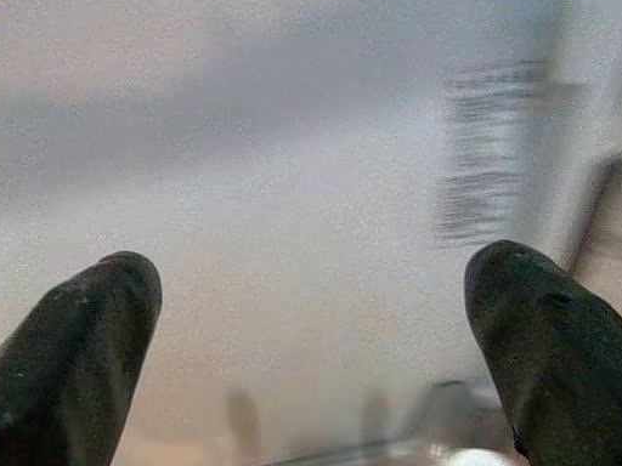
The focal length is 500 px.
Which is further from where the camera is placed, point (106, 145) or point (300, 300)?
point (300, 300)

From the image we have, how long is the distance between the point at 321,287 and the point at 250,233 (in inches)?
1.77

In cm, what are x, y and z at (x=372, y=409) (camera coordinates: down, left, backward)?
(10.8, -3.7, -29.9)

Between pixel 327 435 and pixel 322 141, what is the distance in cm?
21.3

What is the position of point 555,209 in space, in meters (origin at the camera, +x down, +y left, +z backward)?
(-0.009, -0.096, -0.200)

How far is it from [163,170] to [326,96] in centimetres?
6.2

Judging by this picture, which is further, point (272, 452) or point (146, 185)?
point (272, 452)

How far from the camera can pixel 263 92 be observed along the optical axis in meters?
0.161

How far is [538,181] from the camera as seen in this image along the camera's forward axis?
19.9cm

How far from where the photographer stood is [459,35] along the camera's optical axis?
0.160 m

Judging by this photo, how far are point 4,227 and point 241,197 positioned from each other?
0.286ft

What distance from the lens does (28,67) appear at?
14.3 cm

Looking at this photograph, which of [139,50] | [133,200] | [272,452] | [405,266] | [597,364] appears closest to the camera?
[597,364]

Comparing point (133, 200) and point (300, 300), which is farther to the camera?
point (300, 300)

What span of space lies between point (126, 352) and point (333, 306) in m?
0.155

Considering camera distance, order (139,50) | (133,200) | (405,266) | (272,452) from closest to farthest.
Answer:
(139,50) → (133,200) → (405,266) → (272,452)

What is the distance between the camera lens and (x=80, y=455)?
65mm

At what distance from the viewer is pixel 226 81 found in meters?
0.157

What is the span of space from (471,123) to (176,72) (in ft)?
0.340

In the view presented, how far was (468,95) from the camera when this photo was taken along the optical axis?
0.174 m

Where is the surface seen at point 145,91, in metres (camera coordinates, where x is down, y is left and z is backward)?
(-0.044, 0.052, -0.153)

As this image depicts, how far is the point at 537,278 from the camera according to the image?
0.272 ft

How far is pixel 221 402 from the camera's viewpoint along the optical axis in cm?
27.0
